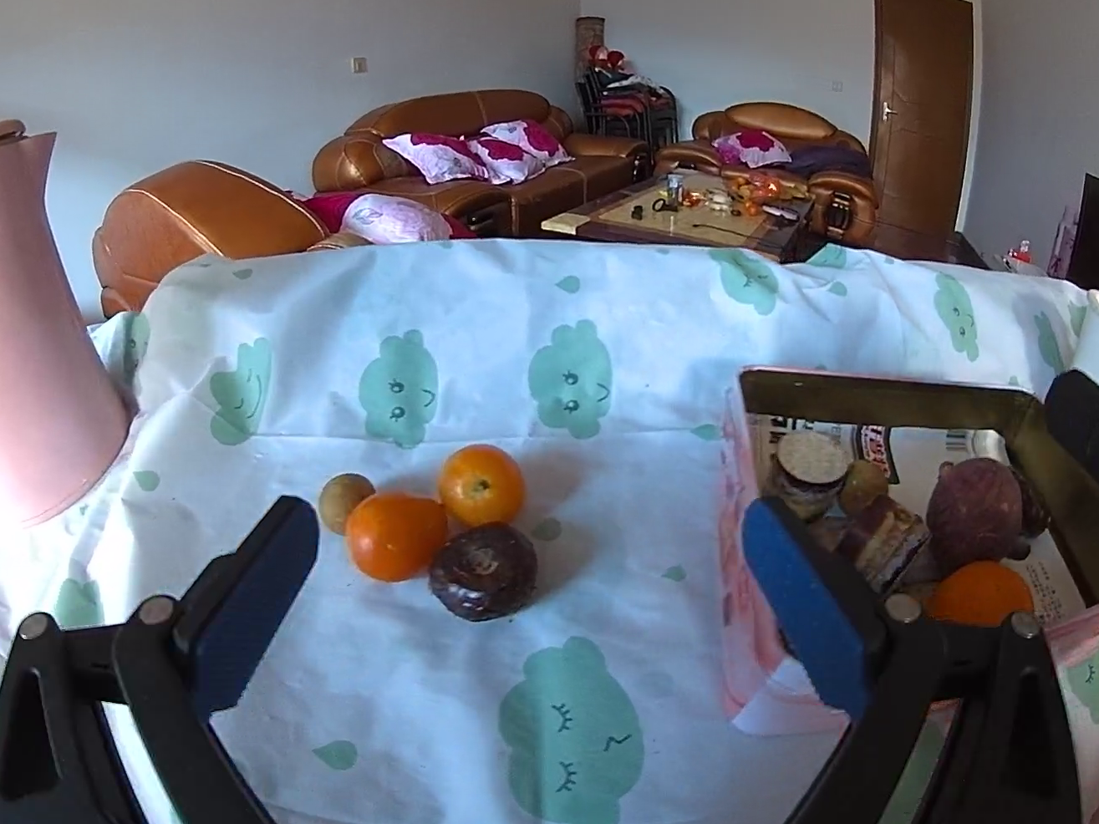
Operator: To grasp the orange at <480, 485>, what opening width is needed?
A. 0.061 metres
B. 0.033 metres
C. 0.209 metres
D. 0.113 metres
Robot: B
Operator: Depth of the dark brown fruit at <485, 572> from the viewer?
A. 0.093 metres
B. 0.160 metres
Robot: B
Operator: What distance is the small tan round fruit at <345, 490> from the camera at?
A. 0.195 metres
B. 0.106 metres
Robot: A
